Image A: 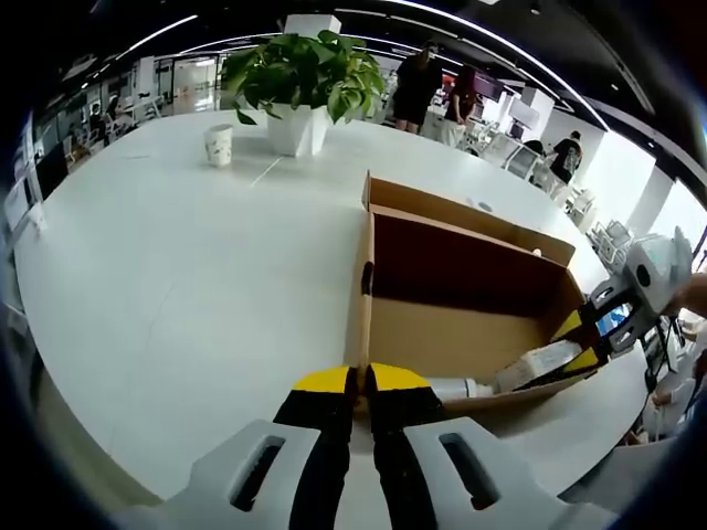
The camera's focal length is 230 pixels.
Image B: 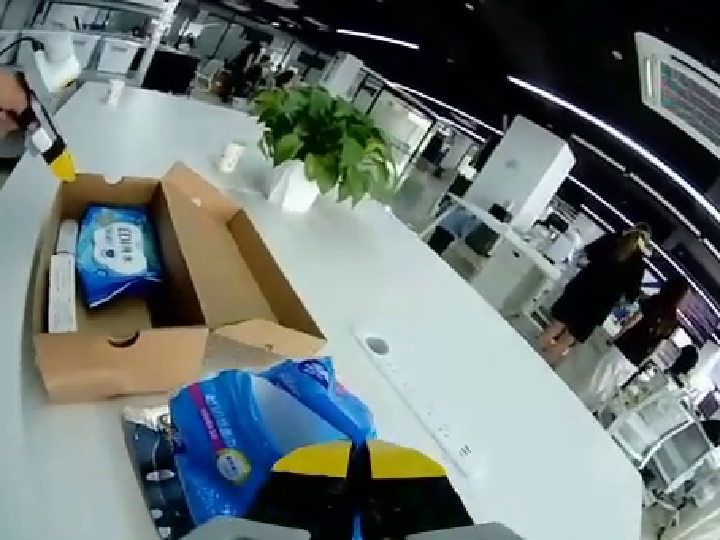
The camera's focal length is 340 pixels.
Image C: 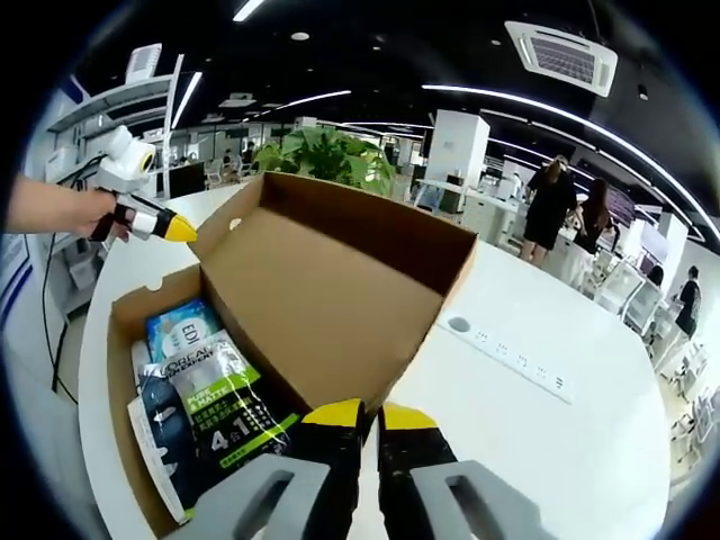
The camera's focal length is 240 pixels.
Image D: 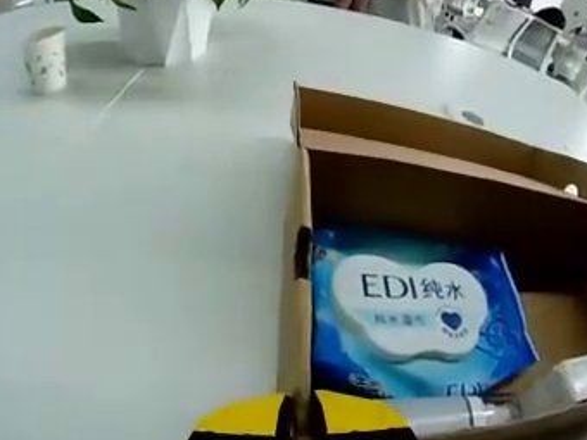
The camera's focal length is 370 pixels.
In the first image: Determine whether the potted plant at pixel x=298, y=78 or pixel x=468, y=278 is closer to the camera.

Pixel x=468, y=278.

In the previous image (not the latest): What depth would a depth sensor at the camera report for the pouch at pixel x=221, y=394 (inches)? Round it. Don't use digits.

Six inches.

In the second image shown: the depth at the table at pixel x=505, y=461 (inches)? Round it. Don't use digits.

Seventeen inches.

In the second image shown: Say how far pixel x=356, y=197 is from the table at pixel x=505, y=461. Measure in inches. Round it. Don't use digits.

Twenty-three inches.

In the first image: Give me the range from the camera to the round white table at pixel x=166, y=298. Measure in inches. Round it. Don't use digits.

Eight inches.

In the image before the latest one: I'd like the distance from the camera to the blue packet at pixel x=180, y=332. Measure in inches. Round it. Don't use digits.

Nine inches.

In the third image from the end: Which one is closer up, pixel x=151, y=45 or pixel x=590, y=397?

Pixel x=151, y=45.

